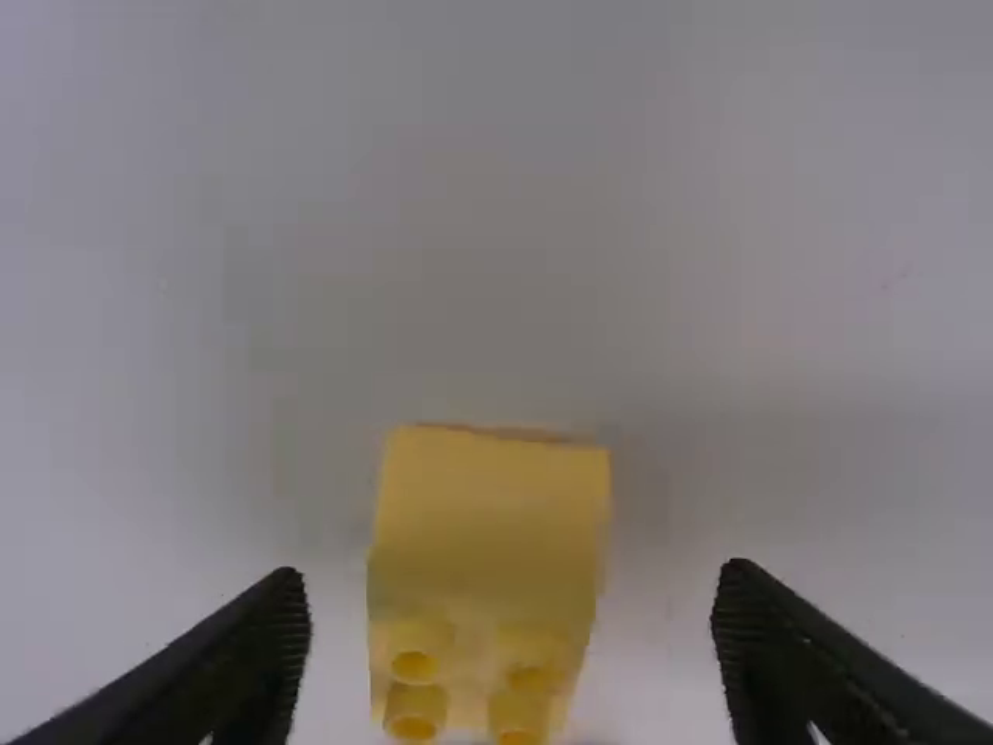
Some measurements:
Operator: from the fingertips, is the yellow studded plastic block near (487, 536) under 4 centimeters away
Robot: yes
